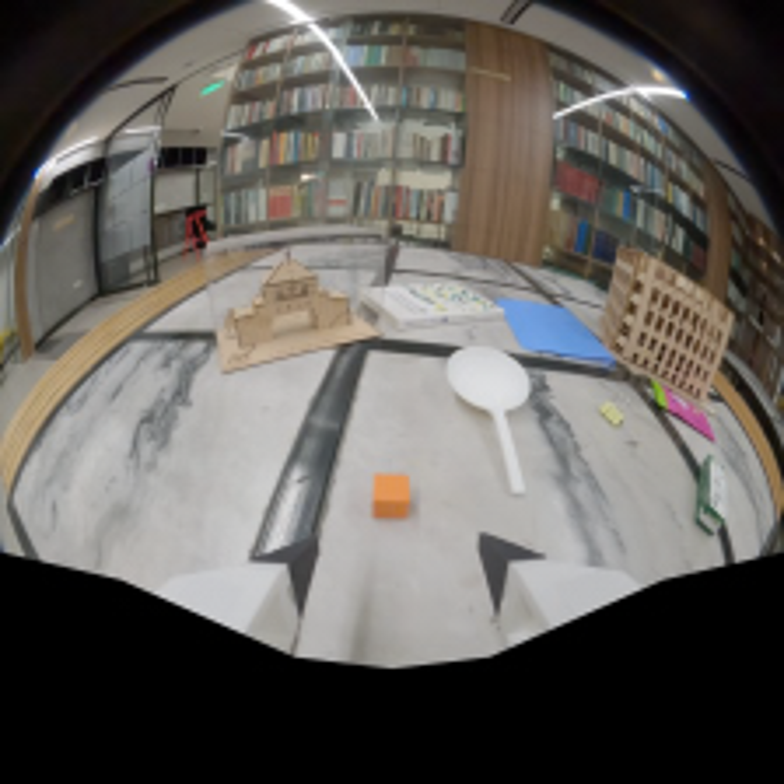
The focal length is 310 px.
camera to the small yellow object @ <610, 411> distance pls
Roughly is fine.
about 382 mm
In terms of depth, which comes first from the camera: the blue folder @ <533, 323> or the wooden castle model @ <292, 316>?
the wooden castle model
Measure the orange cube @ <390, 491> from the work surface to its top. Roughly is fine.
about 29 mm
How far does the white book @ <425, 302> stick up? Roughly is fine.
about 49 mm
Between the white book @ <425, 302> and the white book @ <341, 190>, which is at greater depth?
the white book @ <341, 190>
